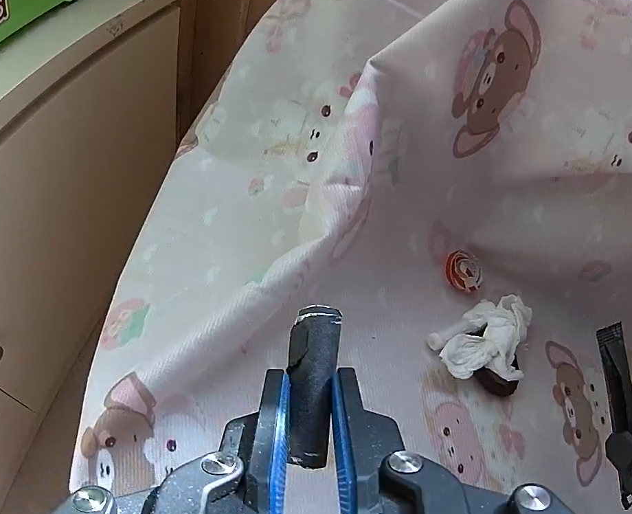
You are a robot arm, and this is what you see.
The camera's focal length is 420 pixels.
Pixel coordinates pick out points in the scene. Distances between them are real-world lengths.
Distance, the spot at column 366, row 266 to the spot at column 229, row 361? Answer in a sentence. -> The straight-line distance between the spot at column 366, row 266 and the spot at column 229, row 361 is 9.2 centimeters.
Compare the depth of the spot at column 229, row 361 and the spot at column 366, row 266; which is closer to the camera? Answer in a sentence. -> Between the spot at column 229, row 361 and the spot at column 366, row 266, the one closer to the camera is the spot at column 229, row 361.
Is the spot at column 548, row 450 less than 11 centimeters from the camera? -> no
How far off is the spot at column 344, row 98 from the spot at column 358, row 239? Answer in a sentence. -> The distance from the spot at column 358, row 239 to the spot at column 344, row 98 is 8.7 centimeters.
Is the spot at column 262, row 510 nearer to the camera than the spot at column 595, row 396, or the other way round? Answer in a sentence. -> Out of the spot at column 595, row 396 and the spot at column 262, row 510, closest to the camera is the spot at column 262, row 510.
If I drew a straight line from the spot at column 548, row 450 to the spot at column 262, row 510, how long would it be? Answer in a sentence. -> The 3D distance between the spot at column 548, row 450 and the spot at column 262, row 510 comes to 21.4 centimeters.
